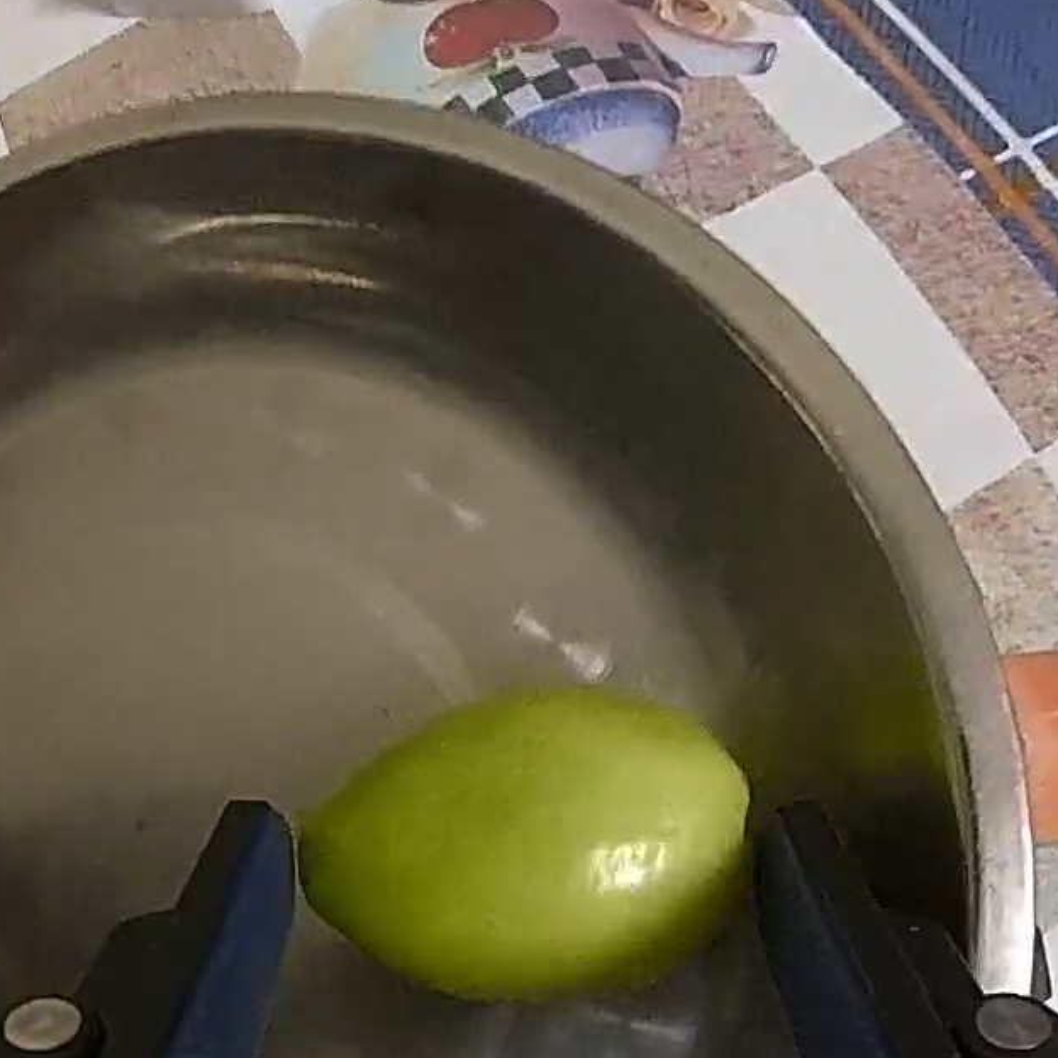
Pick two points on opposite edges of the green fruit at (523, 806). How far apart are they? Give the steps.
Physical size ≈ 3.2 cm
Edge pixels: (523, 692), (523, 999)
Size in pixels = 999 − 692 = 307 px
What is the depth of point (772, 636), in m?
0.135
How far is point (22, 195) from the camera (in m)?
0.150
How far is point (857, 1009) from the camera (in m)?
0.076
